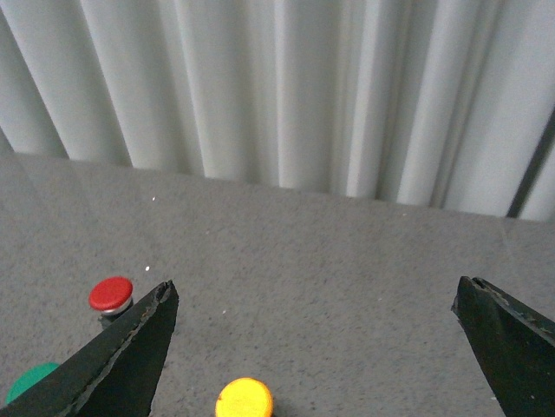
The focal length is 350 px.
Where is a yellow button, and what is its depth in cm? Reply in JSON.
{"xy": [245, 397], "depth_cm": 23.9}
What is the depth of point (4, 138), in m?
0.74
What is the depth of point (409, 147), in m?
0.51
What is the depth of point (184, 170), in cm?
69.7
